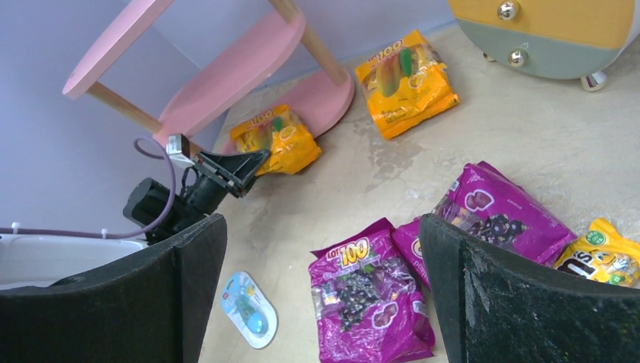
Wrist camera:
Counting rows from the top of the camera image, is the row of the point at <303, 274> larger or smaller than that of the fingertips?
Larger.

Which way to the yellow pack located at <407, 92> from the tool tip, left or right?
Right.

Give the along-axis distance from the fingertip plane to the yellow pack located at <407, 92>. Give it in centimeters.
About 35.8 cm.

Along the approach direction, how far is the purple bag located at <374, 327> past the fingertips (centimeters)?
About 3.1 cm.

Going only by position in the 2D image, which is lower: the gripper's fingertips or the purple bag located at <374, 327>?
The purple bag located at <374, 327>.

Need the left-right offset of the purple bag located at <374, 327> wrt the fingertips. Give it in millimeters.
59 mm right.

